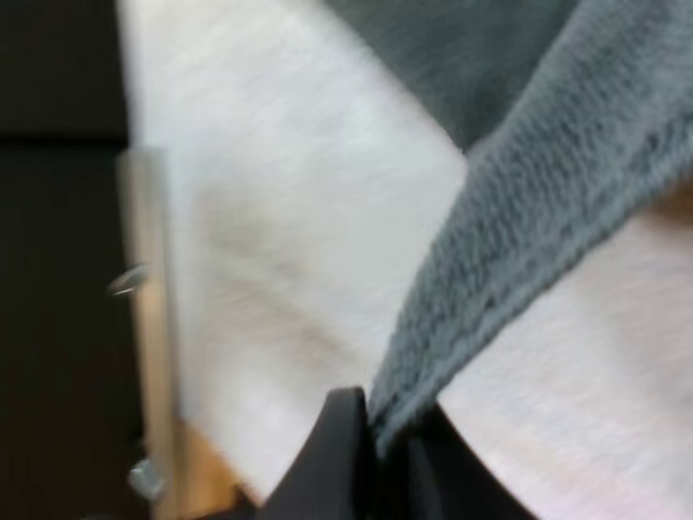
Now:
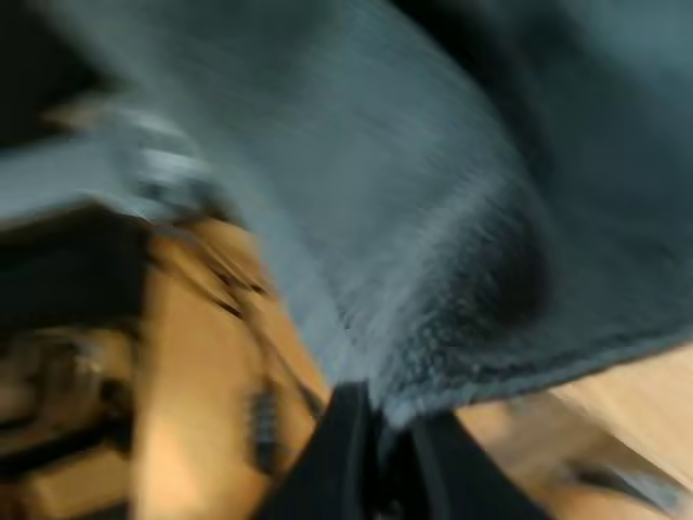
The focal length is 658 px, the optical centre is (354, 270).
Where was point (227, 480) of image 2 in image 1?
out of view
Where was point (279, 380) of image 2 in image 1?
out of view
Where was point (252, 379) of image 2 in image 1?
out of view
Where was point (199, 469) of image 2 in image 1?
out of view
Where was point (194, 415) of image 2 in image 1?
out of view
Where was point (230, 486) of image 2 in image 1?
out of view
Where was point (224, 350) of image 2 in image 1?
out of view
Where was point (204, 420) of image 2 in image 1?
out of view
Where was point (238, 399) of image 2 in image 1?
out of view
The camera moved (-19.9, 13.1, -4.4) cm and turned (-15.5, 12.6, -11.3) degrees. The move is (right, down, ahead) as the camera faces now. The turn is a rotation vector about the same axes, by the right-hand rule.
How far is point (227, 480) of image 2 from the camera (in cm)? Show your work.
Same point in image 1: out of view, so can't triangulate
Depth: about 63.8 cm
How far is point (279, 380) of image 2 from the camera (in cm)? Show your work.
Same point in image 1: out of view, so can't triangulate
Depth: about 62.1 cm
